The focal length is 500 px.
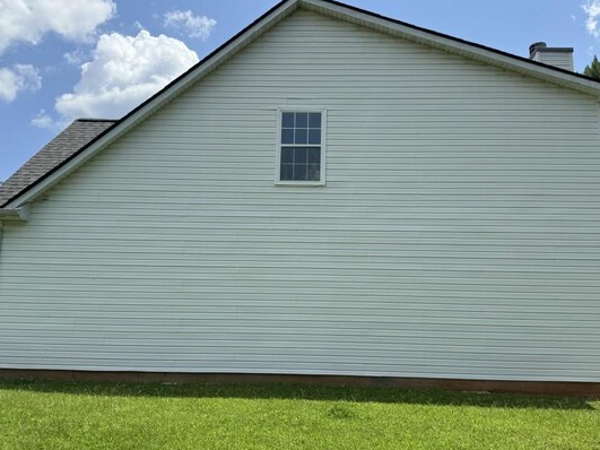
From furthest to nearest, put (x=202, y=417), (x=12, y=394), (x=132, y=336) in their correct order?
1. (x=132, y=336)
2. (x=12, y=394)
3. (x=202, y=417)

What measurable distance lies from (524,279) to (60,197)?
891cm

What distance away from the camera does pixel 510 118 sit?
9.48m

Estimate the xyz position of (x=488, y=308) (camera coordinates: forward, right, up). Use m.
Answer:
(8.87, 3.42, -1.50)

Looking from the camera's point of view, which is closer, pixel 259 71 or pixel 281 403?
pixel 281 403

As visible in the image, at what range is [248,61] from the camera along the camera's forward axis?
1015 cm

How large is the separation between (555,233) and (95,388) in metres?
8.58

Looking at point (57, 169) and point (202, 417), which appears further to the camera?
point (57, 169)

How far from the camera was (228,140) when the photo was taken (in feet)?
32.3

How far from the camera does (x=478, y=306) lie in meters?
8.89

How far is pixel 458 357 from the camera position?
8796 mm

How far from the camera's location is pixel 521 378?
339 inches

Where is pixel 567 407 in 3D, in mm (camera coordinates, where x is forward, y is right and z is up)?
(7532, 4158, -2832)

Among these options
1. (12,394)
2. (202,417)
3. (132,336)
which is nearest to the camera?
(202,417)

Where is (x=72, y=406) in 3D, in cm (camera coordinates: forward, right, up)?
(700, -317, -254)

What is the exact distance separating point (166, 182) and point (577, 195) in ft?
25.5

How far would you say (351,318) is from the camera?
29.7 feet

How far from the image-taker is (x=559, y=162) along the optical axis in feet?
30.2

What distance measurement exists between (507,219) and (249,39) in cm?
611

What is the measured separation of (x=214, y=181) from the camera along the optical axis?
9.73 m

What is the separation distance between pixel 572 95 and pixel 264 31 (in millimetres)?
6123

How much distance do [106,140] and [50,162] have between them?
257cm
